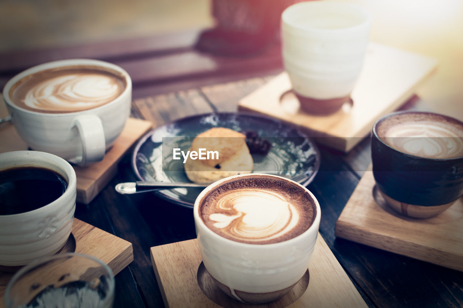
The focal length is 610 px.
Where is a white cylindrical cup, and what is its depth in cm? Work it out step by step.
Position in the image: (255, 258)
Edges: (198, 244), (308, 266)
Apparent size = sqrt((308 - 198)^2 + (266 - 244)^2) = 112 px
True size ≈ 7.4 cm
Depth = focal length * true size / apparent size = 610 * 7.4 / 112 = 40.3 cm
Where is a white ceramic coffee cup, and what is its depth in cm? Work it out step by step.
Position in the image: (72, 126)
Edges: (13, 120), (126, 120)
Apparent size = 126 - 13 = 113 px
True size ≈ 10.0 cm
Depth = focal length * true size / apparent size = 610 * 10.0 / 113 = 54.0 cm
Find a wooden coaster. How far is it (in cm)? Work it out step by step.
Position in the image: (190, 291)
Edges: (154, 272), (355, 287)
Apparent size = sqrt((355 - 154)^2 + (287 - 272)^2) = 202 px
True size ≈ 14.9 cm
Depth = focal length * true size / apparent size = 610 * 14.9 / 202 = 45.0 cm
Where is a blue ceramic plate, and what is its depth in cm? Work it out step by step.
Position in the image: (277, 160)
Edges: (133, 156), (315, 146)
Apparent size = sqrt((315 - 133)^2 + (156 - 146)^2) = 182 px
True size ≈ 17.8 cm
Depth = focal length * true size / apparent size = 610 * 17.8 / 182 = 59.7 cm
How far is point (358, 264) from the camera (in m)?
0.489
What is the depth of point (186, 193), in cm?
53.3
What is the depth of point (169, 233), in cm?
51.5
